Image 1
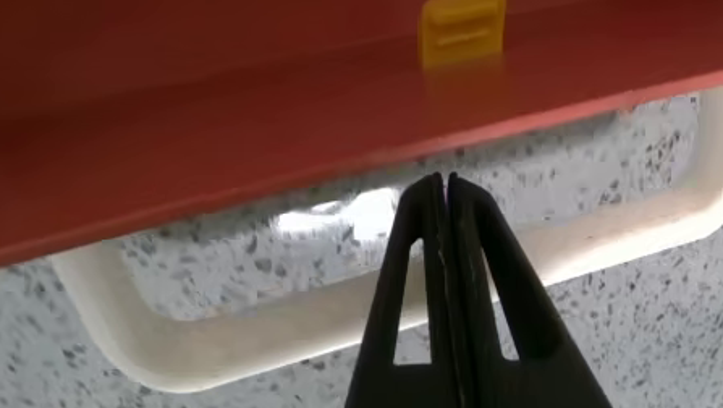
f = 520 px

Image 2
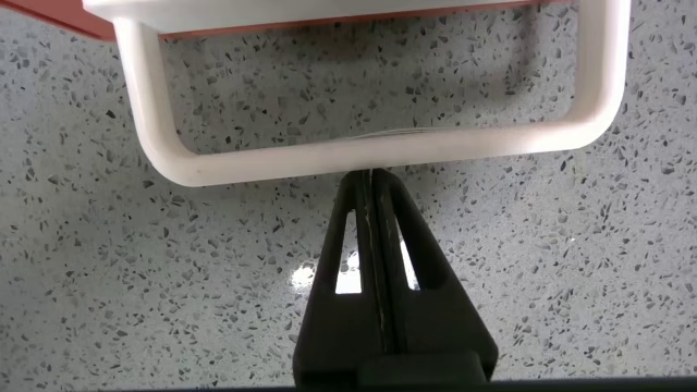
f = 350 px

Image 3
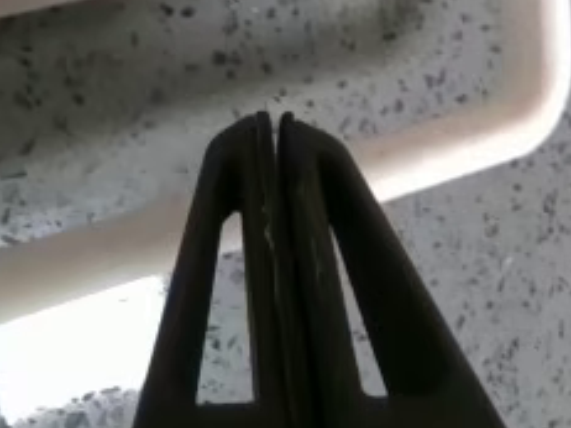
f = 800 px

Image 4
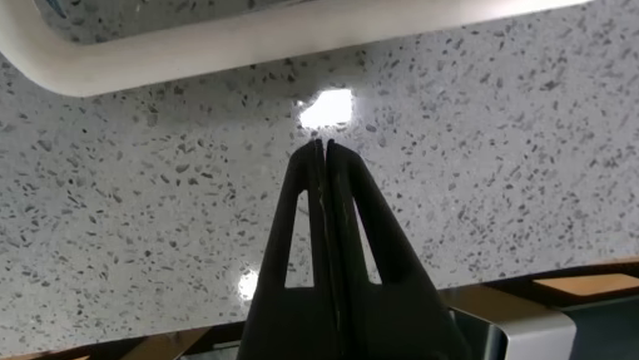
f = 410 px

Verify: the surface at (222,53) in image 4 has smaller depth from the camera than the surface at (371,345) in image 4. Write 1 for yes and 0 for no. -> 0
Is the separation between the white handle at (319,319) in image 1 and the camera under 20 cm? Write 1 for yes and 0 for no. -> 1
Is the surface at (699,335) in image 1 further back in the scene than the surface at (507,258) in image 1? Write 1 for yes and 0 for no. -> 1
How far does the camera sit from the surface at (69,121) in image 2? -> approx. 14.3 cm
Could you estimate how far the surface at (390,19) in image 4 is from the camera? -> approx. 9.1 cm
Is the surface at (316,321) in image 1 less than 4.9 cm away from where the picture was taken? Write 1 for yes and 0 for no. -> 0
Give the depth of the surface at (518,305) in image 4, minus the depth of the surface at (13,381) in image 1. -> 16.6 cm
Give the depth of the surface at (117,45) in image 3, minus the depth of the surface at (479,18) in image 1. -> 6.3 cm
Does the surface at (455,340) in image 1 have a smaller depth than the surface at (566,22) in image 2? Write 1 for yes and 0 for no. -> 1
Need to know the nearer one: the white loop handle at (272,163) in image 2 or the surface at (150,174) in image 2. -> the white loop handle at (272,163) in image 2
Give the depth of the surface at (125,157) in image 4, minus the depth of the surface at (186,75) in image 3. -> -3.1 cm
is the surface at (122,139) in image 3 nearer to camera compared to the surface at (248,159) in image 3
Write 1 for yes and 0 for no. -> 0
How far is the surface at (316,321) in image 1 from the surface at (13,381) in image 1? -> approx. 9.1 cm
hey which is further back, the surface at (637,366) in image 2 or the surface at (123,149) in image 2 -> the surface at (637,366) in image 2
